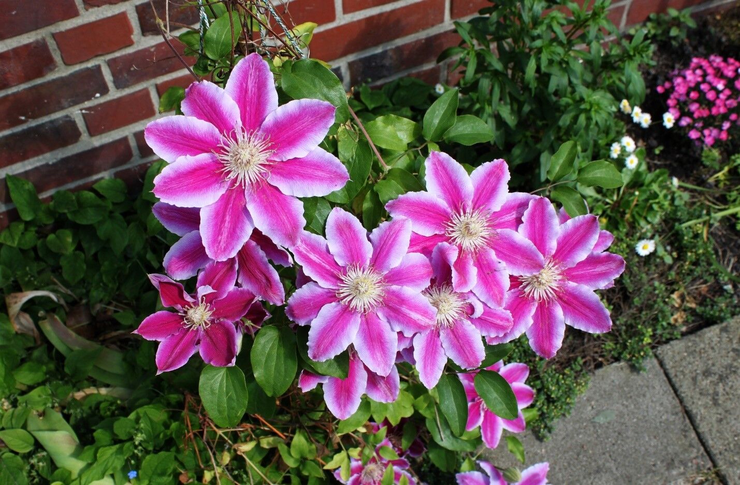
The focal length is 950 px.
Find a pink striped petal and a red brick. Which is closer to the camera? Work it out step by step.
Pink striped petal: at (309, 174), depth ≈ 77.0 cm
Red brick: at (400, 57), depth ≈ 137.0 cm
Comparison: 77.0 < 137.0
Closer to the camera: pink striped petal
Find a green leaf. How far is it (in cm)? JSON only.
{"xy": [274, 359], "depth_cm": 82.8}
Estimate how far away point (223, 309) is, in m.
0.825
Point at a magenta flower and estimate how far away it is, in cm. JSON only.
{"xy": [245, 158], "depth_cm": 76.2}
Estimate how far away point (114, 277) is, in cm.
124.6
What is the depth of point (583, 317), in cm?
85.8
